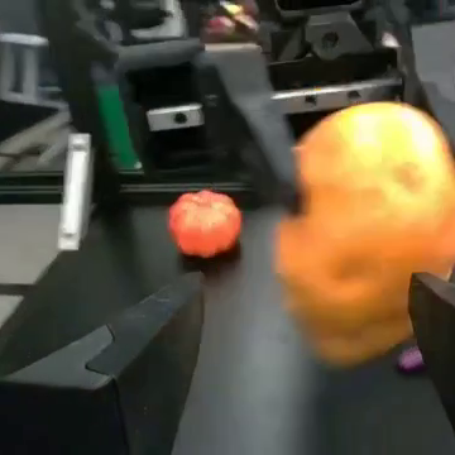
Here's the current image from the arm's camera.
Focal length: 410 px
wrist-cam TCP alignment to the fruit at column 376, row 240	right by 1.6 cm; up by 1.2 cm
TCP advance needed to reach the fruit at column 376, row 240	0.7 cm
